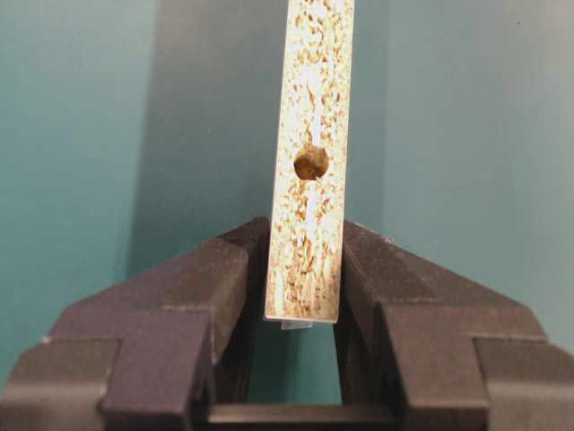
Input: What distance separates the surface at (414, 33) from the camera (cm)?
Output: 18.0 cm
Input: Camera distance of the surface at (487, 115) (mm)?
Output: 176 mm
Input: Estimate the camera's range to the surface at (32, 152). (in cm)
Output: 17.0 cm
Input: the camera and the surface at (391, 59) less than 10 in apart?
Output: yes
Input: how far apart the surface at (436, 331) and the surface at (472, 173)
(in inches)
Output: 4.1 in
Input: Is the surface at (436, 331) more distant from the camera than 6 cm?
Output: yes
